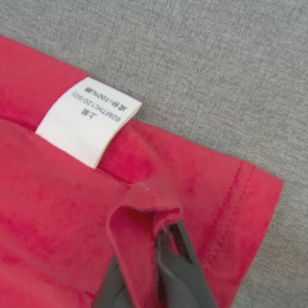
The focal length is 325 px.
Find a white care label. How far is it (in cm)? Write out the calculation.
Location: (89, 120)
Endpoints: (66, 151), (108, 87)
Apparent span = √((108 - 66)² + (151 - 87)²) = 77 px
True span ≈ 3.1 cm
Depth = focal length × true span / apparent span = 325 × 3.1 / 77 = 13.1 cm
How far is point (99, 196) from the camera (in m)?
0.13
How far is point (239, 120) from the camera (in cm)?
12.7
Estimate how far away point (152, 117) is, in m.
0.13
